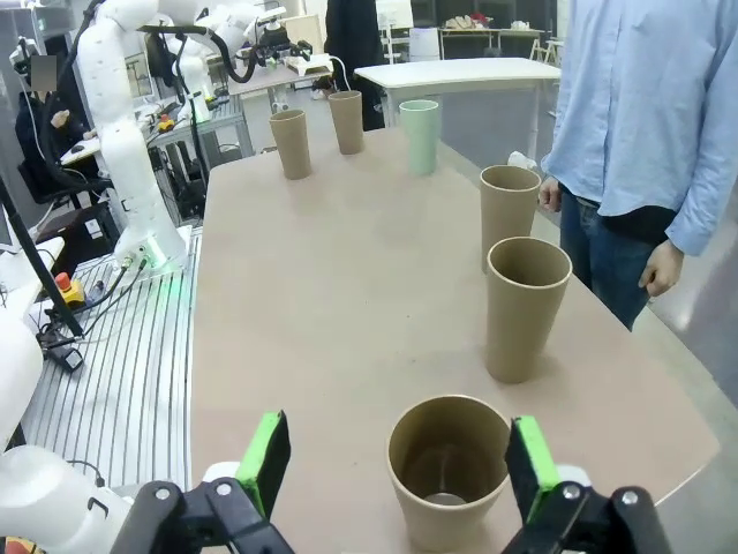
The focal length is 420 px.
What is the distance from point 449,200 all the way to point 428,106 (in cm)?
24.0

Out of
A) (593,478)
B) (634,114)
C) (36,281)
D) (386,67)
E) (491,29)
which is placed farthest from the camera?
(491,29)

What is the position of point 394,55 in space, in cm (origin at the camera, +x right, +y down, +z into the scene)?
(36.4, -319.0, 493.7)

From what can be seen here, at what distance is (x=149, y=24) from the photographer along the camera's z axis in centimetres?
71.0

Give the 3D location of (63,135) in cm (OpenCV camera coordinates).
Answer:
(-219.7, -112.7, 224.4)

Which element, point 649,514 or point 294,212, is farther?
point 294,212

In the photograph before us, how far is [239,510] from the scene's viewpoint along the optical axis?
79mm

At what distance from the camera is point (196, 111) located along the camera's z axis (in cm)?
220.6

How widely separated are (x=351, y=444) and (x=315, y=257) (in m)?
0.37

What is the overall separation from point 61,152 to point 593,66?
3.02 metres

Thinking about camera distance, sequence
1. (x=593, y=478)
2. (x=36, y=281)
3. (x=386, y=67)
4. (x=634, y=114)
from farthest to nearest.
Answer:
1. (x=386, y=67)
2. (x=36, y=281)
3. (x=634, y=114)
4. (x=593, y=478)

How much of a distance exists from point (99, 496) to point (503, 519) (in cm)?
45.1

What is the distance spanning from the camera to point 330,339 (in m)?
0.56

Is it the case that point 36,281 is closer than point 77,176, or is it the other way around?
point 36,281

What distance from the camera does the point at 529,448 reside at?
0.333 feet

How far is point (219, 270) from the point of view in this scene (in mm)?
720

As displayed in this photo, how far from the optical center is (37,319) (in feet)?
2.90

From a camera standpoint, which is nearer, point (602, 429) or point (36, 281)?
point (602, 429)

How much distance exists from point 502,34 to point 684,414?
749.3 cm

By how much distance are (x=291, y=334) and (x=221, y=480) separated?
494mm

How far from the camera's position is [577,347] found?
19.50 inches

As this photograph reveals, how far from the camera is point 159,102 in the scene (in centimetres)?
289.0

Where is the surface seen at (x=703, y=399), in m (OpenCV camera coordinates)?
(1.386, 0.446, 1.252)
